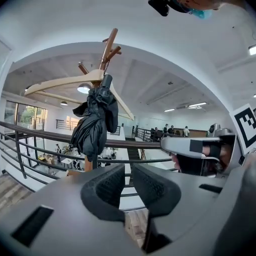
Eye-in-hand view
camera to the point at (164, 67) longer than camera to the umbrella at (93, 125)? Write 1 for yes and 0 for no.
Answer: 1
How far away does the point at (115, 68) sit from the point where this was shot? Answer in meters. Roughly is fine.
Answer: 2.76 meters.
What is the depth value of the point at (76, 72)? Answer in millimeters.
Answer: 2563 millimeters.
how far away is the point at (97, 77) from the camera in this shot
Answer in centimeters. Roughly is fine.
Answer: 23 centimeters.
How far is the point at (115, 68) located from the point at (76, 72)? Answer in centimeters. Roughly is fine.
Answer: 181 centimeters.
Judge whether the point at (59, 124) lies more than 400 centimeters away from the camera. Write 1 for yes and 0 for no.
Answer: 1
